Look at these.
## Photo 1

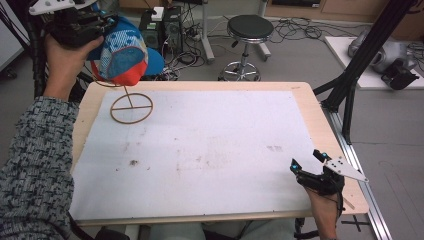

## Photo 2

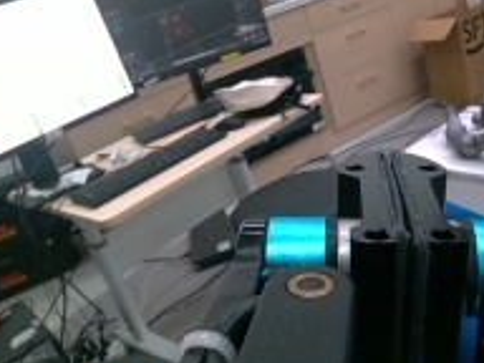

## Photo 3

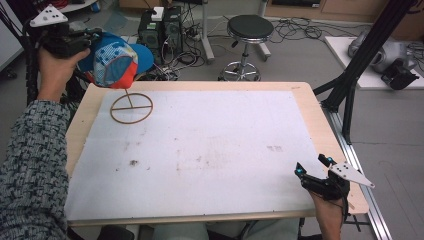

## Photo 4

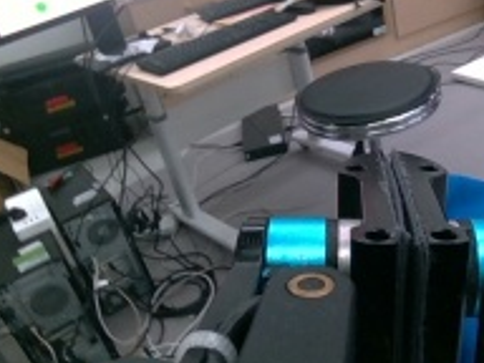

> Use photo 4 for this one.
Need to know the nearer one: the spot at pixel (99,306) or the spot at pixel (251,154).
Of the spot at pixel (99,306) and the spot at pixel (251,154), the shallower in depth is the spot at pixel (99,306).
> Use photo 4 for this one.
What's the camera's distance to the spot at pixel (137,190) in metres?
Along the camera's viewing axis, the spot at pixel (137,190) is 2.29 m out.
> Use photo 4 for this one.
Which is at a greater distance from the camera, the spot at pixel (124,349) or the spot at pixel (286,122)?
Of the spot at pixel (124,349) and the spot at pixel (286,122), the one with the larger depth is the spot at pixel (286,122).
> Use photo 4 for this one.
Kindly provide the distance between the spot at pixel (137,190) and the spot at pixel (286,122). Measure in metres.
The estimated distance from the spot at pixel (286,122) to the spot at pixel (137,190) is 0.68 m.
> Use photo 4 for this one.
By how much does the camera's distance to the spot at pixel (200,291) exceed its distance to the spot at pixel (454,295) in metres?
Compared with the spot at pixel (454,295), the spot at pixel (200,291) is farther from the lens by 1.54 m.
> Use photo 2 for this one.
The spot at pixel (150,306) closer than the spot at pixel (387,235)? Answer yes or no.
no
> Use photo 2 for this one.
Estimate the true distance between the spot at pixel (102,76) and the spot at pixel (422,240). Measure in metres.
The estimated distance from the spot at pixel (422,240) to the spot at pixel (102,76) is 1.64 m.
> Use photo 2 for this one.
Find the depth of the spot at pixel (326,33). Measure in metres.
From the lens, the spot at pixel (326,33) is about 2.89 m away.
